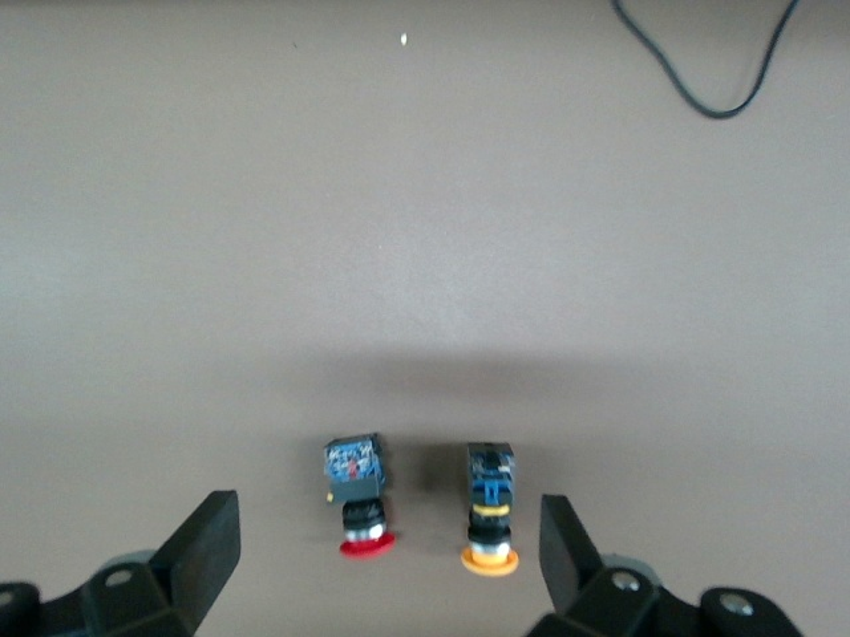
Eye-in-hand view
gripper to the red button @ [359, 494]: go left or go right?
Left.
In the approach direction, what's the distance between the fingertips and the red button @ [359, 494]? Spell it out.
Seventeen centimetres.
